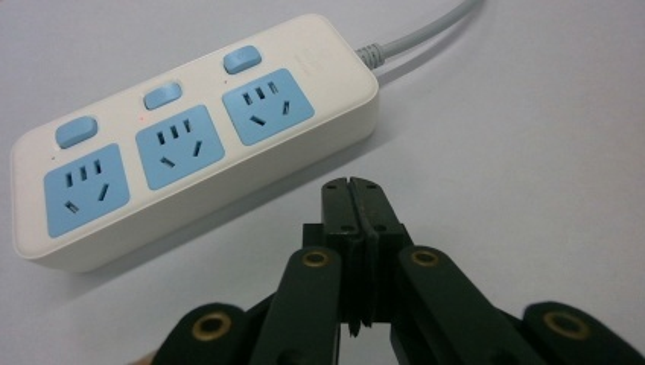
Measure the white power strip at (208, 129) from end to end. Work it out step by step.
Physical size ≈ 16.3 cm
Opposite edges: (14, 222), (358, 59)
Size in pixels = √((358 − 14)² + (222 − 59)²) = 381 px
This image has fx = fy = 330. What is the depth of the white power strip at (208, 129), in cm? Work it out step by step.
Distance = focal length × physical size ÷ size in pixels = 330 × 16.3 ÷ 381 = 14.1 cm
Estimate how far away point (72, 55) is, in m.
0.227
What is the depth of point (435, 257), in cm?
7.2
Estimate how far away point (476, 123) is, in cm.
17.2
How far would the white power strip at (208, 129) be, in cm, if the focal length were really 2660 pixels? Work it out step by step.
Distance = focal length × physical size ÷ size in pixels = 2660 × 16.3 ÷ 381 = 113.8 cm
